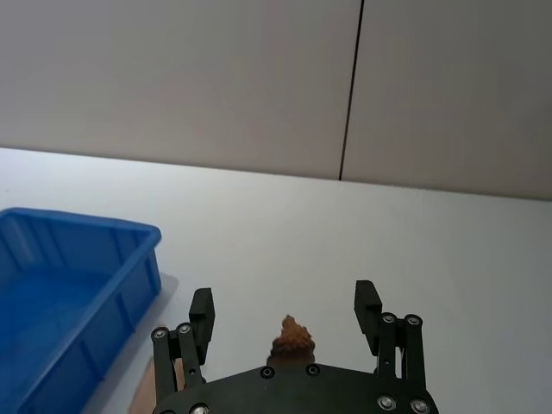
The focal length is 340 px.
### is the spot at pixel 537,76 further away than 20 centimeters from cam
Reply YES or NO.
YES

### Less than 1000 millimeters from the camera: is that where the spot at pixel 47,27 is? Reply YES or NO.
YES

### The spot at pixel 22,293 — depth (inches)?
13.6 inches

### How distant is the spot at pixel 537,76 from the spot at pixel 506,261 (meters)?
0.245 meters

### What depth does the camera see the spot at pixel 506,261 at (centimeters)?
40.3 centimeters

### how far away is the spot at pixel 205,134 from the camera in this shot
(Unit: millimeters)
577 millimeters

